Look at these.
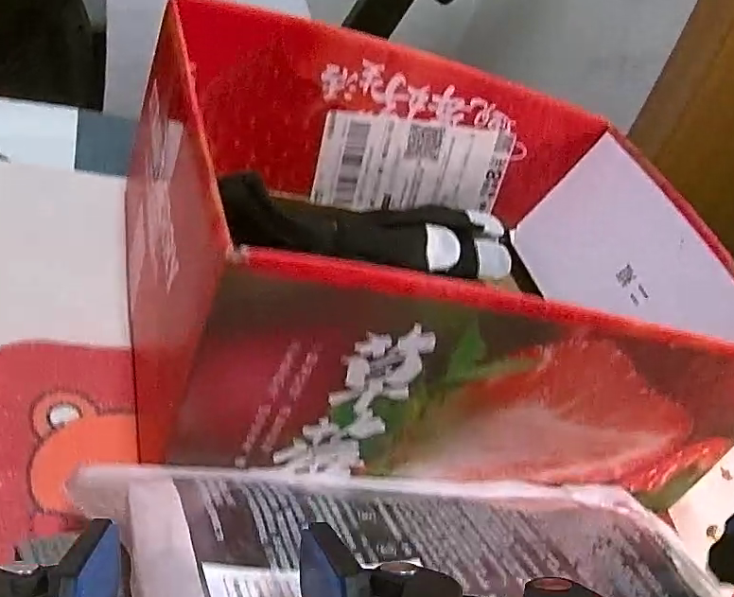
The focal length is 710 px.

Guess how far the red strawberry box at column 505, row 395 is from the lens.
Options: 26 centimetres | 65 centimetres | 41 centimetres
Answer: 26 centimetres
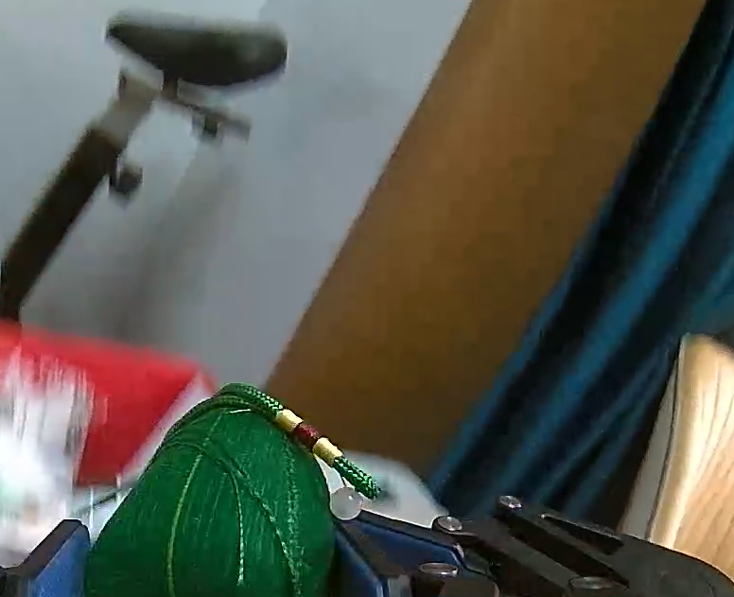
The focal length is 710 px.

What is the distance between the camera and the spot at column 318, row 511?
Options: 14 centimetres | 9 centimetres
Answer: 14 centimetres
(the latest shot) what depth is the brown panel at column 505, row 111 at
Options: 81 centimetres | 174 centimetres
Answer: 81 centimetres
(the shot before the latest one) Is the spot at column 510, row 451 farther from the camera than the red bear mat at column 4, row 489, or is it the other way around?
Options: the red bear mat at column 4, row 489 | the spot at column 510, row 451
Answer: the spot at column 510, row 451
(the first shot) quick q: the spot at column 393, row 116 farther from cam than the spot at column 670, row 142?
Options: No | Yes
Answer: No
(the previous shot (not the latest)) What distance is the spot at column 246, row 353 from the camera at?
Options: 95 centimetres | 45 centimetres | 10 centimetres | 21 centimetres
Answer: 21 centimetres
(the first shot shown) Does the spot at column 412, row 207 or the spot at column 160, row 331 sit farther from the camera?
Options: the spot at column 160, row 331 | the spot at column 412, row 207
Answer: the spot at column 412, row 207
